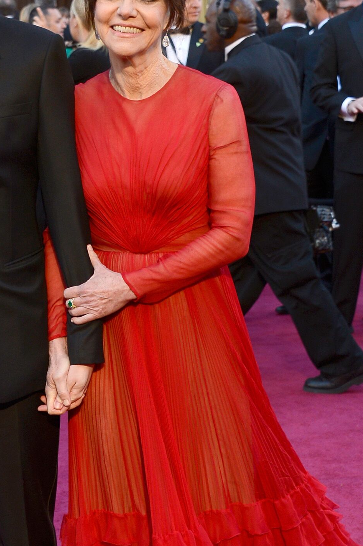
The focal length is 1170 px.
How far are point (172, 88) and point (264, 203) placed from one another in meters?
2.41

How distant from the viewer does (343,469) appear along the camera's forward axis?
3.93 meters

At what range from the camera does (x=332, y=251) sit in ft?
19.7

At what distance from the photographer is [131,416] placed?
2.27 meters

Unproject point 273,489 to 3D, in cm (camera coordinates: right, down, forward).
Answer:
(19, 44, 236)

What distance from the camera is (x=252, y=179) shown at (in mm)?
2259

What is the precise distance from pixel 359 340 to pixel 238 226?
358 cm

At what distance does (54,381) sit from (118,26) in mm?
667

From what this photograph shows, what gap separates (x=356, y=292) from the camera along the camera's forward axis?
549 cm

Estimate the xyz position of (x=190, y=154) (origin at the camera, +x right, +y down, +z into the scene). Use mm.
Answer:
(16, -222, 2221)

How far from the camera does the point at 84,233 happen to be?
2.18 m

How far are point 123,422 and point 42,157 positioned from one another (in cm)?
54

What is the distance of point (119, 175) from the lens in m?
2.23

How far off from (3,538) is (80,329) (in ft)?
1.47

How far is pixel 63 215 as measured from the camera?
7.05ft

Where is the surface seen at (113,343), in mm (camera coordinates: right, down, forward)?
(-132, 138, 2273)

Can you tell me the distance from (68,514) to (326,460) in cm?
189

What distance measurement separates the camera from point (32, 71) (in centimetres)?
208
